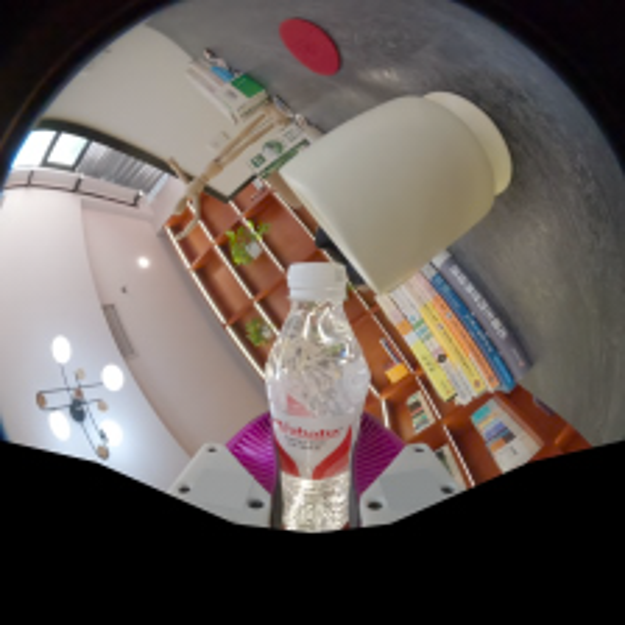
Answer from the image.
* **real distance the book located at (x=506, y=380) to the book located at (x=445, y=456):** 153.9 centimeters
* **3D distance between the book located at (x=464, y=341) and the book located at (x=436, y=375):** 8.1 centimeters
